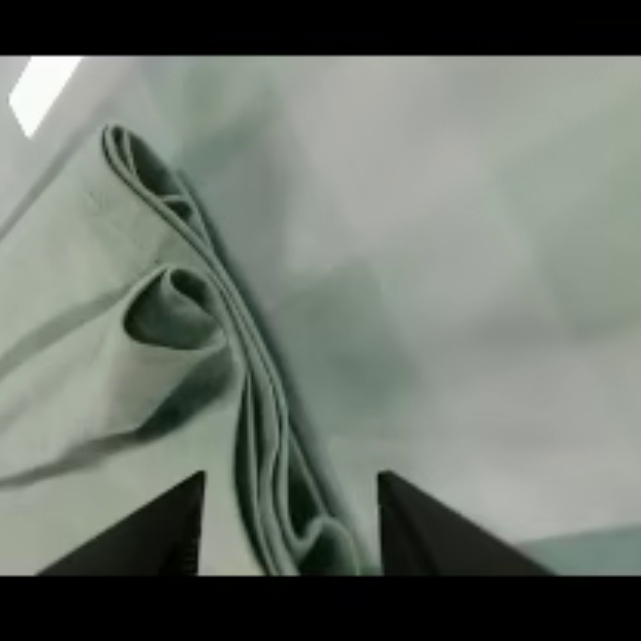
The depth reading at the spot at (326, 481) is 22.5 cm.
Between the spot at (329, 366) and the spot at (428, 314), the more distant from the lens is the spot at (329, 366).
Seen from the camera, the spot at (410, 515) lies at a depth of 16.2 cm.
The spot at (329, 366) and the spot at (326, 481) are 3.9 cm apart.
